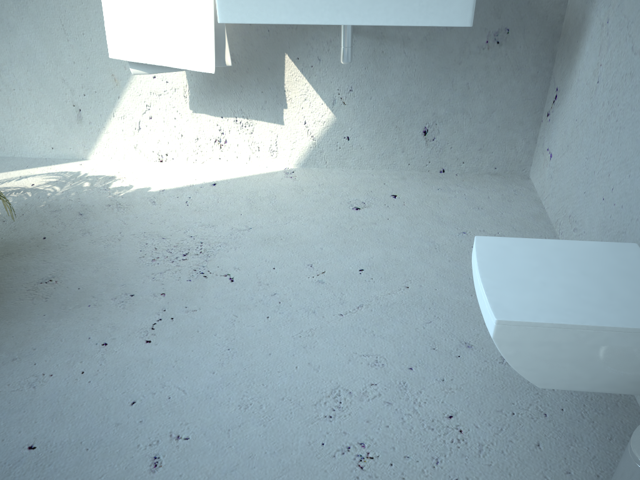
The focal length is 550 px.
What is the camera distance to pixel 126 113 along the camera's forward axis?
7.87ft

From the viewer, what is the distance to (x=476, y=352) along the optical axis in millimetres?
1496

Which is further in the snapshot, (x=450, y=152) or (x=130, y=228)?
(x=450, y=152)

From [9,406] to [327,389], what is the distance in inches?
30.7

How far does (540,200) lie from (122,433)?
1722 mm

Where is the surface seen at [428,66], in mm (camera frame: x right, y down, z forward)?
(423, -677, 2162)

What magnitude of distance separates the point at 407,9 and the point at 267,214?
0.88 meters

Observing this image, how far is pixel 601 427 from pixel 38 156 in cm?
247

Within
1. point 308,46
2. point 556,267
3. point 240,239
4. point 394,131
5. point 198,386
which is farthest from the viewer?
point 394,131

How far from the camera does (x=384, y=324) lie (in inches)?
62.8

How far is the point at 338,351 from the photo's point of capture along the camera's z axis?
1.50 metres

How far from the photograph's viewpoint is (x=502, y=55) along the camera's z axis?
211 cm

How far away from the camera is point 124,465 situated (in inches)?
47.9

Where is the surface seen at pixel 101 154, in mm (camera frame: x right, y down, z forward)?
(-994, -388, 2522)

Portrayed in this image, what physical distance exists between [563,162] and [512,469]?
1.17m

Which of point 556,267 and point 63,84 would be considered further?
point 63,84

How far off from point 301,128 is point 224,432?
4.65 feet

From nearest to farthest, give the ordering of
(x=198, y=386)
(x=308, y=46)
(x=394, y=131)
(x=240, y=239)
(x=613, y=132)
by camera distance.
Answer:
(x=198, y=386), (x=613, y=132), (x=240, y=239), (x=308, y=46), (x=394, y=131)

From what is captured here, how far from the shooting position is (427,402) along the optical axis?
136 cm

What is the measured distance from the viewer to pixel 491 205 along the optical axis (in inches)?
85.0

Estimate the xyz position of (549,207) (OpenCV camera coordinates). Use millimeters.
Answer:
(865, -124, 2093)

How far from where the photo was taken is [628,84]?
58.4 inches

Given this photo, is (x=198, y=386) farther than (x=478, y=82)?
No
